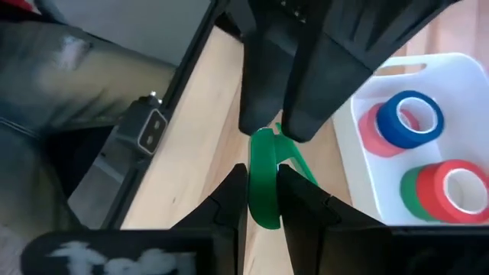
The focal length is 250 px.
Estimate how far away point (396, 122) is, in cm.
25.8
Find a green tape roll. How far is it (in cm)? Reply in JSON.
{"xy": [408, 180], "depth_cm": 27.4}
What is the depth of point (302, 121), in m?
0.076
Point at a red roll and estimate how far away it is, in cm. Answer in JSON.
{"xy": [452, 182], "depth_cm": 24.3}
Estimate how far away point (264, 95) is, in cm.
11.6
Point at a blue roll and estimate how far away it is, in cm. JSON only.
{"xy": [406, 137], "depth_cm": 25.5}
